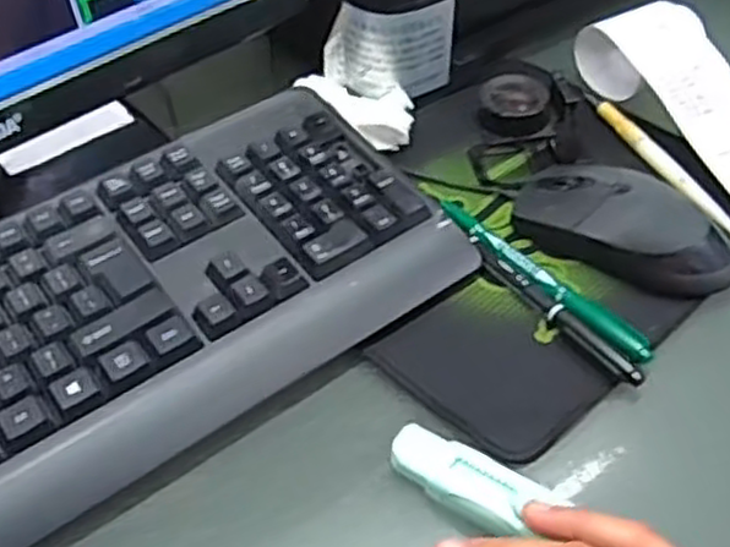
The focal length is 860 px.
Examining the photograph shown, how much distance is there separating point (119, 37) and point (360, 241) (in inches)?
6.73

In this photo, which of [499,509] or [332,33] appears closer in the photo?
[499,509]

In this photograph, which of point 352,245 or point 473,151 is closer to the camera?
point 352,245

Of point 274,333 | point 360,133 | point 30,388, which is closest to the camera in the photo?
point 30,388

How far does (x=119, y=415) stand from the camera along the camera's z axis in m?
0.375

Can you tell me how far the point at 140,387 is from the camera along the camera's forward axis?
1.253ft

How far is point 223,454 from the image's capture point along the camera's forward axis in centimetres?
38.4

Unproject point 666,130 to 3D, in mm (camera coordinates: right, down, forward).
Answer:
(176, -84, 514)

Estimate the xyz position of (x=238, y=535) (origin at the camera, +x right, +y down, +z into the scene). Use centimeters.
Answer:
(-5.3, 11.0, 36.4)

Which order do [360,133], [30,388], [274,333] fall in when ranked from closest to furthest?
[30,388]
[274,333]
[360,133]

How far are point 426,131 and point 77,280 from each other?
0.239 meters

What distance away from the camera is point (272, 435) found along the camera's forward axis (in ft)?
1.289

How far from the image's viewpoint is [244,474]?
0.379m

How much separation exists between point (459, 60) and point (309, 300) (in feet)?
0.722

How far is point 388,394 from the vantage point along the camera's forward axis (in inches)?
16.11

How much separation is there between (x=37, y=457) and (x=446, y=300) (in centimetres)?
21.0

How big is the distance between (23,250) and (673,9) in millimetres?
414

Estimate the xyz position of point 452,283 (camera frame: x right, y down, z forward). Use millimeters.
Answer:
(45, 5, 449)

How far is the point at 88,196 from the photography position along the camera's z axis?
1.458 ft

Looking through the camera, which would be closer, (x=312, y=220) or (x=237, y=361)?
(x=237, y=361)

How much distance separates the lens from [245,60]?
739 millimetres

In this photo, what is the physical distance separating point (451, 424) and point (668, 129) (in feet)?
0.779

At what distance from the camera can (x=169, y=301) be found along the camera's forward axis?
406 millimetres
